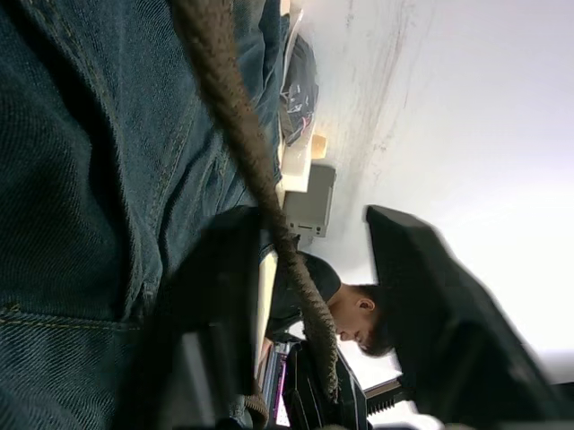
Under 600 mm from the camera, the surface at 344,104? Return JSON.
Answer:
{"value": false}
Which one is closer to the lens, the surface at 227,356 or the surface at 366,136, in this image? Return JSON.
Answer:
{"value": "surface at 227,356"}
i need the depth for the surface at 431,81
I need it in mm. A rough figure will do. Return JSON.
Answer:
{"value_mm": 759}
